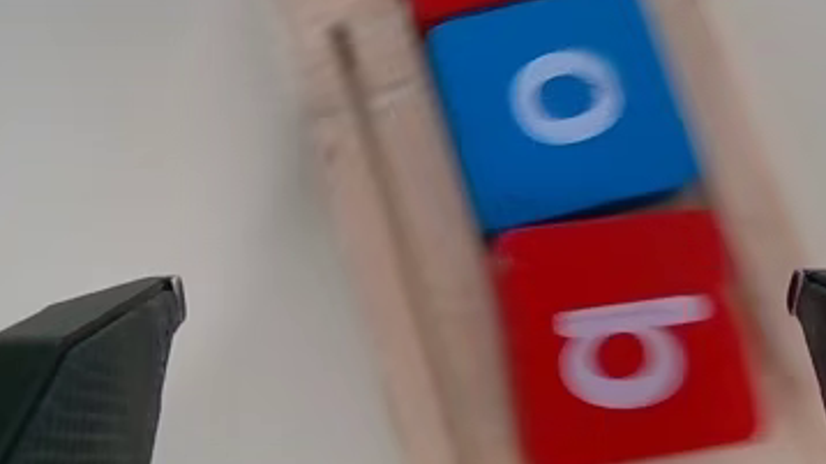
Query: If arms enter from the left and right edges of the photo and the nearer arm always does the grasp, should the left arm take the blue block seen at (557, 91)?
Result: no
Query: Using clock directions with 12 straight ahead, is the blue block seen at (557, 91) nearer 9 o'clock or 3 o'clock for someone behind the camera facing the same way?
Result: 3 o'clock
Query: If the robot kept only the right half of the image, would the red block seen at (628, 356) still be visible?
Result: yes
